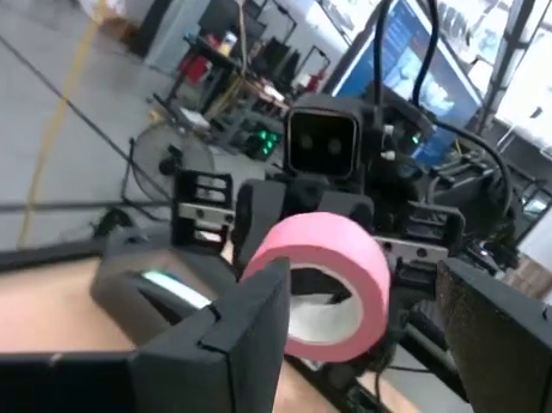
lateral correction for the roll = Left.
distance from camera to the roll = 0.15 m.
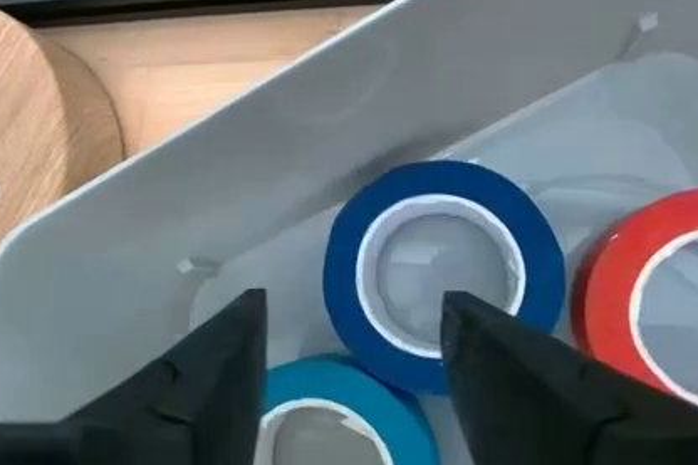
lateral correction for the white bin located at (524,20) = Right.
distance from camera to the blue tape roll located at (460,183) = 0.14 m.
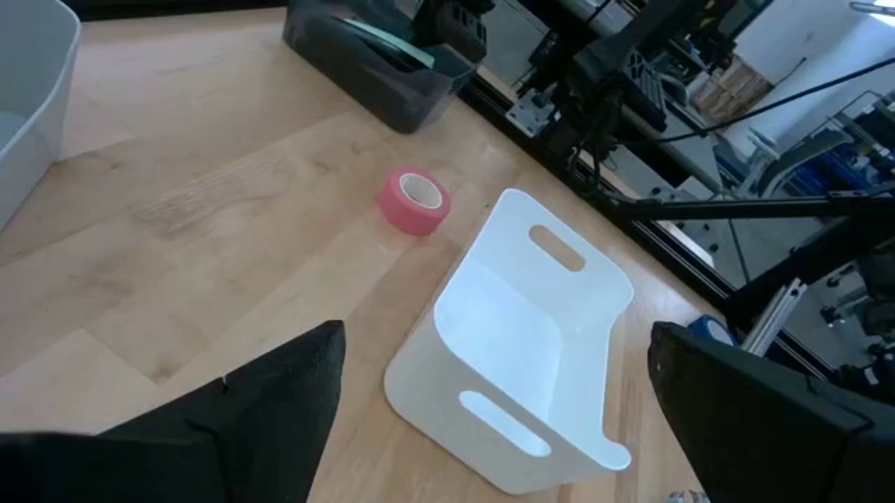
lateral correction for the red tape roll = Left.
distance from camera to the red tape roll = 0.41 m.
